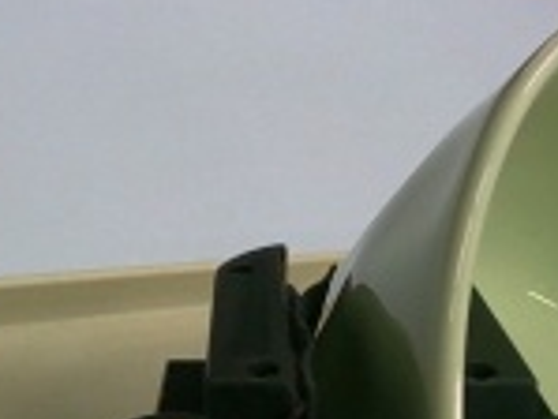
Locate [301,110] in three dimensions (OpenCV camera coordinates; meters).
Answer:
(0.009, -0.039, 0.336)

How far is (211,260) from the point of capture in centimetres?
25.7

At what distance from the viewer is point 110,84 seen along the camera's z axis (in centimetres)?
28.8

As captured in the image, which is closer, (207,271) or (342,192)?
(207,271)

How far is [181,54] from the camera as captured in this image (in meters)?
0.32

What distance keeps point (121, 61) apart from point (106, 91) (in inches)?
0.78

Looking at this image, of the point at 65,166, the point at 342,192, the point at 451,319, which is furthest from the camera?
the point at 342,192

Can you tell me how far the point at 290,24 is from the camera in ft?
1.23

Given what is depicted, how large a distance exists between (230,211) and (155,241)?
0.03m

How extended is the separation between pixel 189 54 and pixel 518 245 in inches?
7.21

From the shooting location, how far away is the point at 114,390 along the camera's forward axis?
0.21m

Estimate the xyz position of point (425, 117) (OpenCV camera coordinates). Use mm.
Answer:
(67, -41, 382)

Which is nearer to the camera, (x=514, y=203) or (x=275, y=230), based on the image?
(x=514, y=203)

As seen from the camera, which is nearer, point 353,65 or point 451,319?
point 451,319

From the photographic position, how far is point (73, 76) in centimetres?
28.0

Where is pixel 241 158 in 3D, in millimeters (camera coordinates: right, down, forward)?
(-14, -18, 296)

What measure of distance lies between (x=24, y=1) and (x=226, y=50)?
0.08 metres

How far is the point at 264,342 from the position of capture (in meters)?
0.09

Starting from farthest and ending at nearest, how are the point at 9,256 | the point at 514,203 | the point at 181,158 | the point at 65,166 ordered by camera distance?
1. the point at 181,158
2. the point at 65,166
3. the point at 9,256
4. the point at 514,203

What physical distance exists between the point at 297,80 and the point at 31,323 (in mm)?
180

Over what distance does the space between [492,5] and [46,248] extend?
369mm

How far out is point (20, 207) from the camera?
23.3cm

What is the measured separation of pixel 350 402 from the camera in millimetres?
88
